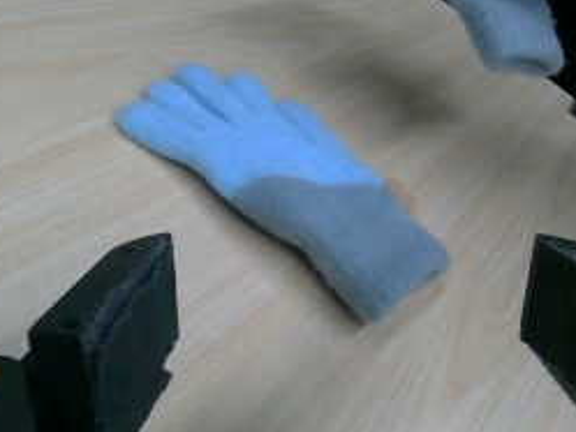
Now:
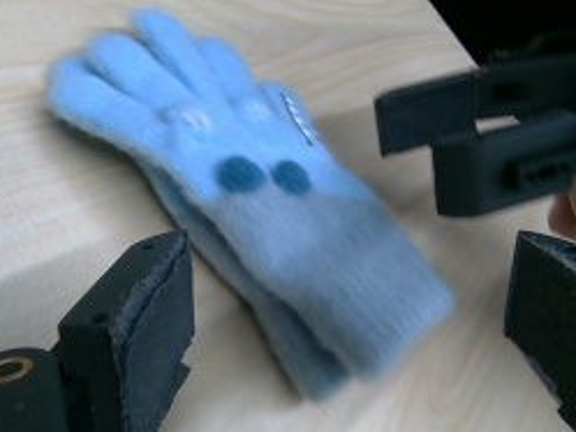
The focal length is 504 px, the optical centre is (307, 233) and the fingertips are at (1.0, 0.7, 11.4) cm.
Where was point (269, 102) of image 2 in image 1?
[284, 115]
